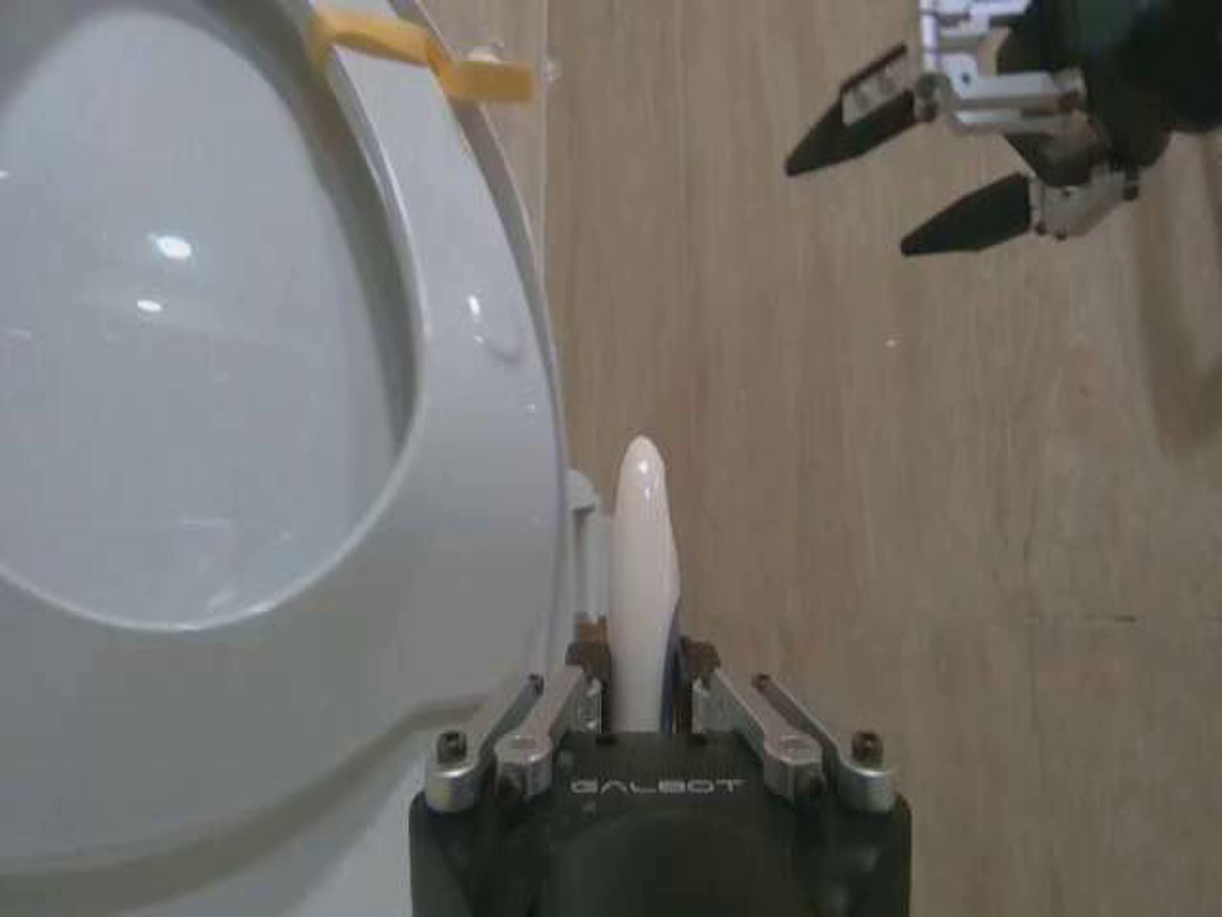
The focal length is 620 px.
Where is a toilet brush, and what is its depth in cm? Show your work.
Pixel: (644, 574)
Edges: (610, 584), (679, 585)
Span in pixels = sqrt((679 - 610)**2 + (585 - 584)**2) = 69 px
Actual span ~ 2.0 cm
Depth = focal length * actual span / span in pixels = 620 * 2.0 / 69 = 18.0 cm
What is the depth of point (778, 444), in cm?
60.6
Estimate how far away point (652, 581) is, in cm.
17.8
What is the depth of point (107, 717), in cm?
20.5
